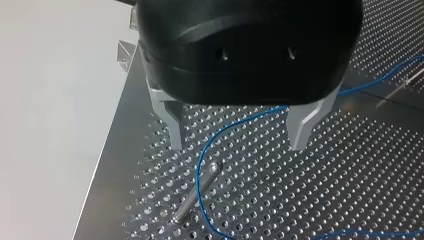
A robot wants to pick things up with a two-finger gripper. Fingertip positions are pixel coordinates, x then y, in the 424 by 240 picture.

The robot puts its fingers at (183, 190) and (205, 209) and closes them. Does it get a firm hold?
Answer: No

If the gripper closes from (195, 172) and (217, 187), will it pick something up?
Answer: Yes

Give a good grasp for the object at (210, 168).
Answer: [[201, 166], [211, 196]]

